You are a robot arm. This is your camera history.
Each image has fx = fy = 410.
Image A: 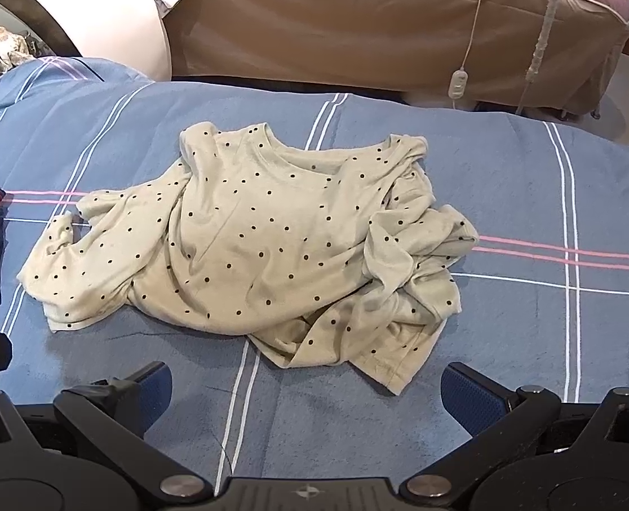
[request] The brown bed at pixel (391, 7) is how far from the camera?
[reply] Its depth is about 985 millimetres.
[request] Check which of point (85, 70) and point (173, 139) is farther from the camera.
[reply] Point (85, 70), it's more distant.
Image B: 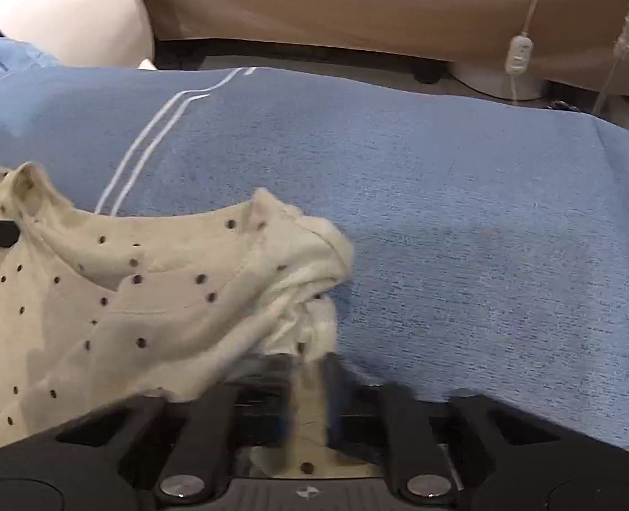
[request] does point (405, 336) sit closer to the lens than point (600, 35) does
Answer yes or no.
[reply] Yes.
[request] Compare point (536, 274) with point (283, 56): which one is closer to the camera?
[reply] Closer: point (536, 274)
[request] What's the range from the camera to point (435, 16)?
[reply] 770 millimetres from the camera.
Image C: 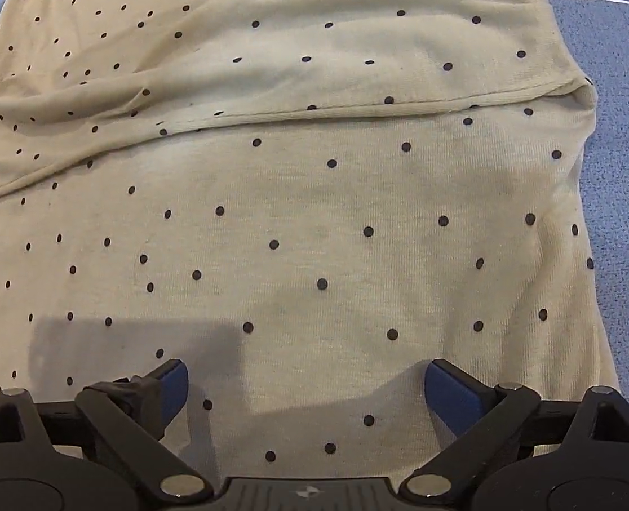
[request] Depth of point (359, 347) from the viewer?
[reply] 151 millimetres or so.
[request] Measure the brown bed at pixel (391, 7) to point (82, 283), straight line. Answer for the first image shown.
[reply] 1026 millimetres
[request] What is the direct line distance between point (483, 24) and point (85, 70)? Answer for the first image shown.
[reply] Approximately 989 millimetres.
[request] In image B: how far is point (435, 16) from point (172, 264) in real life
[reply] Roughly 868 millimetres.
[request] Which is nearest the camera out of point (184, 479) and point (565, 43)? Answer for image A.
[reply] I'd say point (184, 479).
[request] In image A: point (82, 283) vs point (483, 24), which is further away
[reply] Point (483, 24), by depth.
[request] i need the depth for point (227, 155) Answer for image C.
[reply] Maybe 180 millimetres.
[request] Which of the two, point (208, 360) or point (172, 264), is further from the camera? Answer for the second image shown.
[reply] Point (172, 264) is the more distant one.
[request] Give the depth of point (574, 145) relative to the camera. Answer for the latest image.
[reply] I'd estimate 146 millimetres.
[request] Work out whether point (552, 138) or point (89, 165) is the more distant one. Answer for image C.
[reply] Point (89, 165) is deeper.
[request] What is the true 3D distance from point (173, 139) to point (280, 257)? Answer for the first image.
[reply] Looks like 250 millimetres.
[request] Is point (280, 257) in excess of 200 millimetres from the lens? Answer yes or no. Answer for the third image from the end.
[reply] Yes.
